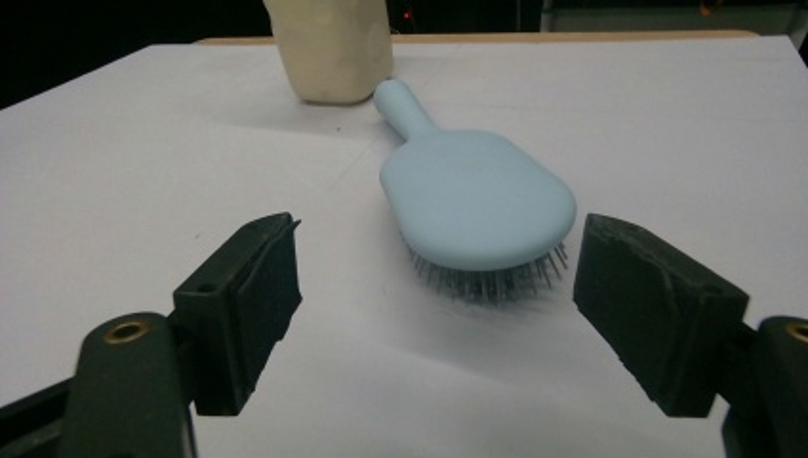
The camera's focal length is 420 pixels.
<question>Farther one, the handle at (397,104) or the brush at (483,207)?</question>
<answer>The handle.</answer>
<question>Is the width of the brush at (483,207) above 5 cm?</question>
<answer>Yes.</answer>
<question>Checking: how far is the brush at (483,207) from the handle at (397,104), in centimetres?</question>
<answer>14.5 cm.</answer>
